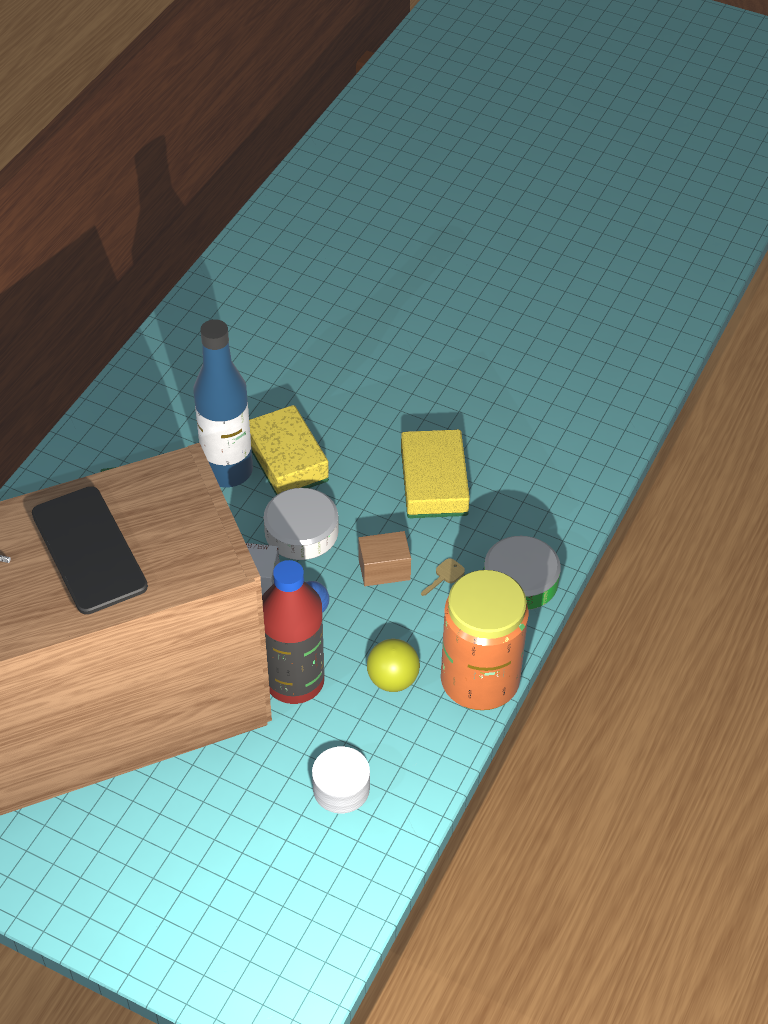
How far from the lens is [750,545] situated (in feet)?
9.396

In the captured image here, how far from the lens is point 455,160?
2.376 meters

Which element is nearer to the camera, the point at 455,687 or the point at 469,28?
the point at 455,687

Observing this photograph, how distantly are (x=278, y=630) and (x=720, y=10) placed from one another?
1.428m

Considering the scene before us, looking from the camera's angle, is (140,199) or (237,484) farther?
(140,199)

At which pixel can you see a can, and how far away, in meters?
(527,567), 1.872 meters

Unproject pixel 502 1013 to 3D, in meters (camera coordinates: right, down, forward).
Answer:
(0.164, 0.696, 2.334)

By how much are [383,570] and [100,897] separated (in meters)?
0.476

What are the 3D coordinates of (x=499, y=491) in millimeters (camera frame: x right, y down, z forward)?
(136, -24, 1988)

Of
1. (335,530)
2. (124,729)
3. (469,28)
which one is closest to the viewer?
(124,729)

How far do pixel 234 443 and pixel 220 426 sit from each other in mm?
36

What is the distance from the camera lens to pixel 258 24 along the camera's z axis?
7.974 ft

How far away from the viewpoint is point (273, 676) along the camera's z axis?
5.803ft

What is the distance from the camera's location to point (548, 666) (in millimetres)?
2703

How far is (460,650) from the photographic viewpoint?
5.633ft

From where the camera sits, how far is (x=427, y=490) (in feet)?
6.388

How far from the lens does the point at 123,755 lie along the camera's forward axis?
5.629ft

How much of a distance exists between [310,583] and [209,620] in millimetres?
264

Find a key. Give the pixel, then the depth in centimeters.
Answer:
(446,574), 190.4 centimeters
